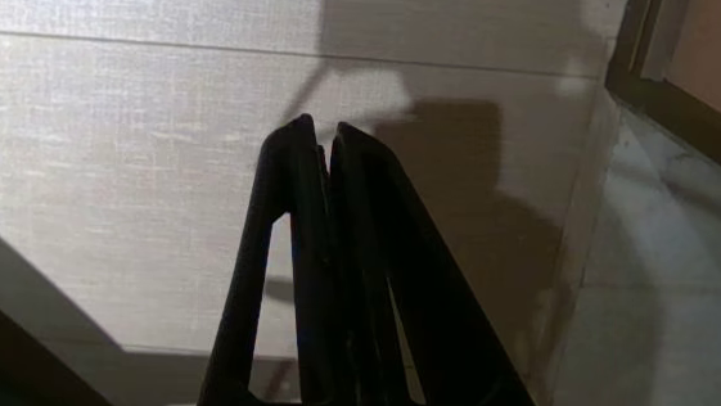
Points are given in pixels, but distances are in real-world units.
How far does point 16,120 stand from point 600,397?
1.336 feet

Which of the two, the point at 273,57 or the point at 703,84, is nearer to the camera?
the point at 703,84

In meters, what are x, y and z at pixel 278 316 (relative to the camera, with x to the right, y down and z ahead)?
(-0.052, 0.070, 0.520)

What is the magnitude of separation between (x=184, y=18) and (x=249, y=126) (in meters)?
0.071

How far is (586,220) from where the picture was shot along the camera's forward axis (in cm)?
51.1

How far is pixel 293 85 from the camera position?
1.511 feet

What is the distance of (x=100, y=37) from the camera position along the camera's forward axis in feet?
1.441

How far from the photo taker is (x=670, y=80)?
433 millimetres

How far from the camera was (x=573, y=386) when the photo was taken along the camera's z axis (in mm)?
561

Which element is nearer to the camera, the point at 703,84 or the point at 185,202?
the point at 703,84

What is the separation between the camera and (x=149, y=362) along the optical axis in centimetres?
52.7

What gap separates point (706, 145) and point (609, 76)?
0.097 metres

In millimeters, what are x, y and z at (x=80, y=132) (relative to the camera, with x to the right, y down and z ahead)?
(-160, -40, 460)

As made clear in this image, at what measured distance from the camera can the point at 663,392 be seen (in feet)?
1.874

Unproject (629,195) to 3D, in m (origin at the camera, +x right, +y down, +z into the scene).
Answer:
(0.155, -0.005, 0.508)

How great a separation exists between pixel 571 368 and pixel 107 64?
0.345 m

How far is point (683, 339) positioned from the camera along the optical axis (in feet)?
1.821

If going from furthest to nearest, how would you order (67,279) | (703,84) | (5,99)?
1. (67,279)
2. (5,99)
3. (703,84)

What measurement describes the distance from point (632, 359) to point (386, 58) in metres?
0.258

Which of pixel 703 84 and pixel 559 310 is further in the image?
pixel 559 310

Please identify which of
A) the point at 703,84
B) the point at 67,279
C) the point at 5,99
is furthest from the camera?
the point at 67,279

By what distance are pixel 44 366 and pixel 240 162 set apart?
0.192 m

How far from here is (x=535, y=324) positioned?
1.759ft
